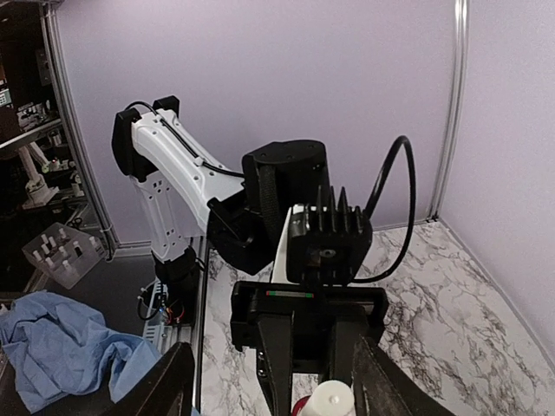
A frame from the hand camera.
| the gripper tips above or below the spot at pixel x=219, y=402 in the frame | above |
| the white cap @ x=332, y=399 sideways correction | 0.021 m right |
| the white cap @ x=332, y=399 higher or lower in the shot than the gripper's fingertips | lower |
